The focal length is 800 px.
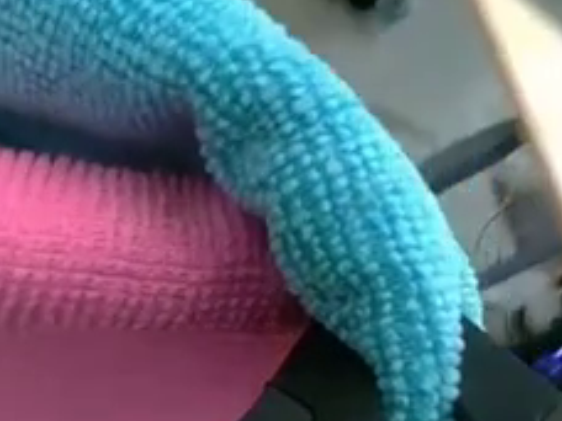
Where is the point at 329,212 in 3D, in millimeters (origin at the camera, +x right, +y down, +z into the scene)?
(5, 0, 85)

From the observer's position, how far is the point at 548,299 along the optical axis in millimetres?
2549

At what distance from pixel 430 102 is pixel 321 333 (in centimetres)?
324.9

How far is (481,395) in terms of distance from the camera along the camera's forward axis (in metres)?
0.07

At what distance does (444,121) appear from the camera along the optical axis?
3285mm

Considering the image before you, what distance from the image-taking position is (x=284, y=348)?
103mm

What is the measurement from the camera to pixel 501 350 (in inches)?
3.32

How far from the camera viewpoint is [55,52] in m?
0.09

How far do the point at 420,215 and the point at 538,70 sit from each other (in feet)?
5.37

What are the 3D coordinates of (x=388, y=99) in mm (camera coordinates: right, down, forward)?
(407, -418, 2975)

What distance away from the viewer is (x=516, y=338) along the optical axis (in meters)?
2.42

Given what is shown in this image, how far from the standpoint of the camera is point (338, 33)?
9.538 feet

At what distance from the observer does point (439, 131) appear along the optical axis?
320.3 cm

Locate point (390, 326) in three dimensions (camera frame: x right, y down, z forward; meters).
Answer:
(0.011, 0.012, 0.082)
